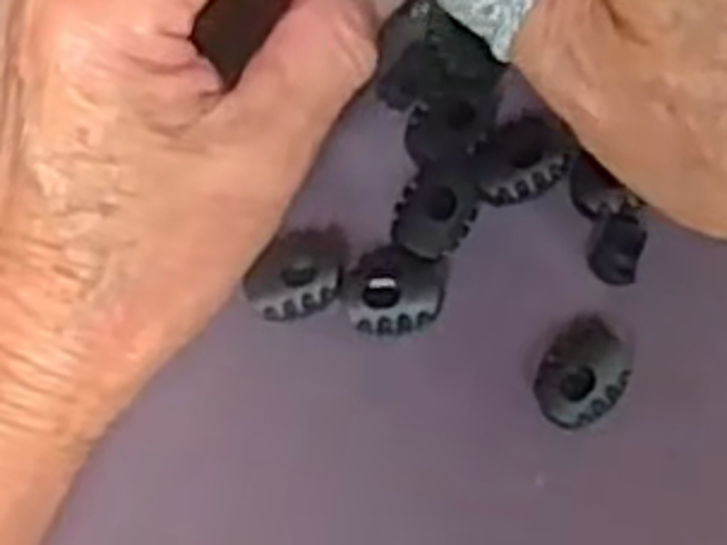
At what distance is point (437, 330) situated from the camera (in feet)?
1.10

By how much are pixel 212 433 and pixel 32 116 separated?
0.09 m

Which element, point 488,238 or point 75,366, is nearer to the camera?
point 75,366

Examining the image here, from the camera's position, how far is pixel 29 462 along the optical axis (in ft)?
0.99

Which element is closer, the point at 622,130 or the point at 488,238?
the point at 622,130

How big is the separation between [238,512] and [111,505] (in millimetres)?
27

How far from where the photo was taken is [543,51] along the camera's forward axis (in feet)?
0.95

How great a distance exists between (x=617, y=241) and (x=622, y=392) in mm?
34

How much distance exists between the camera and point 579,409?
32.4 centimetres

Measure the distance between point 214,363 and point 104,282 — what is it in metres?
0.05

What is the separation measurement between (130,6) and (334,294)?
0.09 meters

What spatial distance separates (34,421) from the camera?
11.86 inches

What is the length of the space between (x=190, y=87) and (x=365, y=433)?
0.291ft

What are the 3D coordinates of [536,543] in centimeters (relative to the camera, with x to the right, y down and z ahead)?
(3.7, 5.8, 32.6)

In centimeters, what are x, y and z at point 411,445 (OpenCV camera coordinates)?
(1.1, 3.7, 33.3)

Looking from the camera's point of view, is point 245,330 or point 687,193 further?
point 245,330

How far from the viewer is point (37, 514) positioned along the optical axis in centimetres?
31.0

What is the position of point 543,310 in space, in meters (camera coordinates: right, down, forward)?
(0.040, 0.009, 0.333)

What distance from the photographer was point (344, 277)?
34.1 cm

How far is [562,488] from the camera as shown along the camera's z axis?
32.6 cm

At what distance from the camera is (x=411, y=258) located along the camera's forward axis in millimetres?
339
